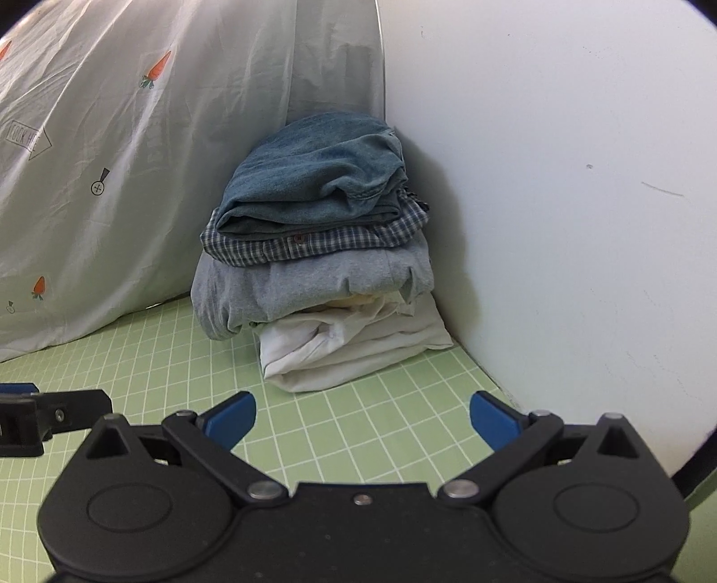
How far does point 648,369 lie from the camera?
218 mm

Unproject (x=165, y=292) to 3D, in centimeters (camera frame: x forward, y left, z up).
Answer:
(59.1, 41.1, 4.3)

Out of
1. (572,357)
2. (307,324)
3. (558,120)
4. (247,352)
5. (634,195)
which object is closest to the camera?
(634,195)

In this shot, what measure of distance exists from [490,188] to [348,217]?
6.77 inches

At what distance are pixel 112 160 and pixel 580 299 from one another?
0.681 metres

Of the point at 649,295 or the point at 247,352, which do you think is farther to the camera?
the point at 247,352

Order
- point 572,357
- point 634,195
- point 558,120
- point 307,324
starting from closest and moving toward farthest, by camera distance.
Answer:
point 634,195, point 558,120, point 572,357, point 307,324

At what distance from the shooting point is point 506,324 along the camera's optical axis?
39.8 centimetres

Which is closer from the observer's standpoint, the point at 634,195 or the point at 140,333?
the point at 634,195

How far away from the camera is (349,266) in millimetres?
374

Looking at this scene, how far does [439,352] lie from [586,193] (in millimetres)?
315

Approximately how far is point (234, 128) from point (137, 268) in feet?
1.041

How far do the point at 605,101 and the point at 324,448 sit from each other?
45.6cm

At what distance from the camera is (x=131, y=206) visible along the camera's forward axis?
45.1 cm

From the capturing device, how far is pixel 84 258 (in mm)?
453

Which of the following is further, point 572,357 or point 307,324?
point 307,324

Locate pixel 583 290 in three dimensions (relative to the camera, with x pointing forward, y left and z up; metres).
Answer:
(0.279, -0.214, 0.022)

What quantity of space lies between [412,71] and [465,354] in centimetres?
44.4

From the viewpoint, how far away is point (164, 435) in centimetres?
7.4

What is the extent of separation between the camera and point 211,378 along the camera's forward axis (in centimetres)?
45.0

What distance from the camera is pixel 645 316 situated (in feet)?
0.708

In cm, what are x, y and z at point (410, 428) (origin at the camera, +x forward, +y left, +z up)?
(38.2, -5.3, -13.8)

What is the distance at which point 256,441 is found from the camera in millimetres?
364
